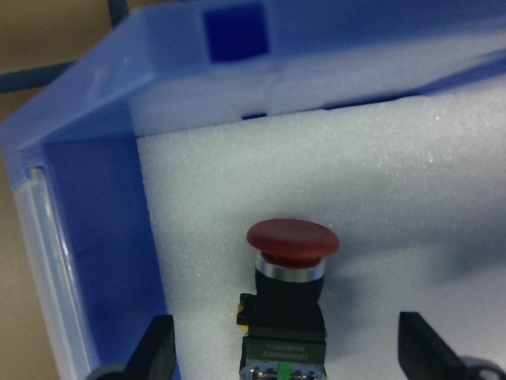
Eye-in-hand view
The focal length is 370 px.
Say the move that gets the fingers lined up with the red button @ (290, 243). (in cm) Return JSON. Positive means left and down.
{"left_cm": -0.1, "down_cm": -4.0}

